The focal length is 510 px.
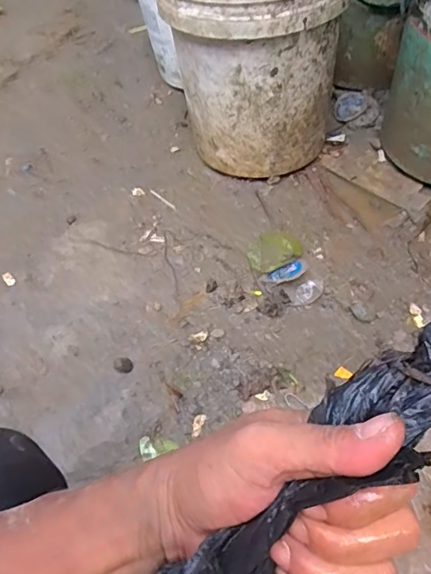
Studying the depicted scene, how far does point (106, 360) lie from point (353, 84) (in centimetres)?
81.2

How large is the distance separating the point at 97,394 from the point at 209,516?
0.53m

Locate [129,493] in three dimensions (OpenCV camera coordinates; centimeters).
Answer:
(-4.2, 10.2, 25.4)

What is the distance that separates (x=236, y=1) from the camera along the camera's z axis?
0.71 m

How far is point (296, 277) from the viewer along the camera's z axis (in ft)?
2.65

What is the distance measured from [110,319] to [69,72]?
0.76 metres

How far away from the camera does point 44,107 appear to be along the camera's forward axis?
1193 mm

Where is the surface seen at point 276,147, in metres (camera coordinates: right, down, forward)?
(0.110, -0.252, 0.909)

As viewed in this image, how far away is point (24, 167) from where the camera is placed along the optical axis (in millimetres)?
1072

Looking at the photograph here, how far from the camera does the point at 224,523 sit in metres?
0.23

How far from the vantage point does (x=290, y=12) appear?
71.7cm

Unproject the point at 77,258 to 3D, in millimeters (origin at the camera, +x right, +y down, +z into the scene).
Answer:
(-243, -51, 909)

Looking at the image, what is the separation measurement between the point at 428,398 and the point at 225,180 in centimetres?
82.5

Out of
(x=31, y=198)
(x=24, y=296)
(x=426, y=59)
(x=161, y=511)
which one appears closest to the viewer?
(x=161, y=511)

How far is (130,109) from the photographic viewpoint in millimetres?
1158

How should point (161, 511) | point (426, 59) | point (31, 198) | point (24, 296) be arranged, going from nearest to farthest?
point (161, 511)
point (426, 59)
point (24, 296)
point (31, 198)

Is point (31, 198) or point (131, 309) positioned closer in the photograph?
point (131, 309)

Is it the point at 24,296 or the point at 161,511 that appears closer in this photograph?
the point at 161,511

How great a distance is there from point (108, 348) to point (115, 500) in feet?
1.75

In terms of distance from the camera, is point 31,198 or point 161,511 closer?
point 161,511

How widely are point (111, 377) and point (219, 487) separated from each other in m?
0.55

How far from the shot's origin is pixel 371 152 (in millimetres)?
989

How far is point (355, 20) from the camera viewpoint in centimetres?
99.2
